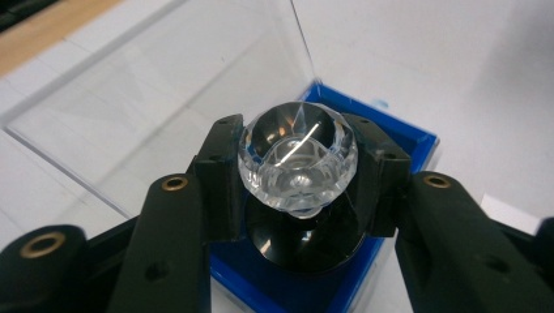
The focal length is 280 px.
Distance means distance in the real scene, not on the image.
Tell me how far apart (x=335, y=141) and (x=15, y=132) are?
23.2 cm

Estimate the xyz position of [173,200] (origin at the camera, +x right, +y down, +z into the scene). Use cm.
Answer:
(-2.6, 1.1, 7.1)

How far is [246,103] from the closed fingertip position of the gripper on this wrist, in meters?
0.106

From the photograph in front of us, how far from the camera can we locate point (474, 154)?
0.175m

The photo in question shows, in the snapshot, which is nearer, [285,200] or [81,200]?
[285,200]

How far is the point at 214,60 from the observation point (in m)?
0.229

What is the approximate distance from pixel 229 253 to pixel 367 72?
16.5 centimetres

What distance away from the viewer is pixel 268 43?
9.34 inches

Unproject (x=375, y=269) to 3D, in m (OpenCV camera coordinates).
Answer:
(0.050, 0.057, 0.143)

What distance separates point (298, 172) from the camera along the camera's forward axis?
0.083m

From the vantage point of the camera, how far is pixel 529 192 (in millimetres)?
161

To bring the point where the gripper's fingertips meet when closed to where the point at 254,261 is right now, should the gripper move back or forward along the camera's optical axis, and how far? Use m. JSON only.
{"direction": "forward", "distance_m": 0.026}

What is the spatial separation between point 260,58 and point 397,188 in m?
0.178

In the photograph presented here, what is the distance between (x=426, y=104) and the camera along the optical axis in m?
0.197

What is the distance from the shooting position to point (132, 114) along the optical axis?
203 millimetres

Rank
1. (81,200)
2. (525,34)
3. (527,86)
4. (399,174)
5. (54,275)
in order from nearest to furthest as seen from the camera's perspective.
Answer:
(54,275) < (399,174) < (81,200) < (527,86) < (525,34)

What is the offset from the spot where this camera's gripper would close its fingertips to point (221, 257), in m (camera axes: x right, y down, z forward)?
(-0.031, 0.053, 0.027)

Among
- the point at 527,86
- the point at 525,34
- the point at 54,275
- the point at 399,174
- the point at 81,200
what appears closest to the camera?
the point at 54,275

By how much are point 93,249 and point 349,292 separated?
10.3 cm

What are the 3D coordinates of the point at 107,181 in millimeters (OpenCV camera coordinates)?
(-106, 16, 175)

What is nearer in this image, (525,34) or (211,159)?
(211,159)

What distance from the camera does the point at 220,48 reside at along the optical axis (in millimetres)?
236

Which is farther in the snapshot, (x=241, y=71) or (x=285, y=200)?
(x=241, y=71)

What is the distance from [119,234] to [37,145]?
6.95 inches

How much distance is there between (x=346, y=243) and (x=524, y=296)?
0.058 meters

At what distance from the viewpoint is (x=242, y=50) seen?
0.768 feet

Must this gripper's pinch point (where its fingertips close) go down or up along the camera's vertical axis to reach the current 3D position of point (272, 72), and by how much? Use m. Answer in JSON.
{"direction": "up", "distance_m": 0.061}
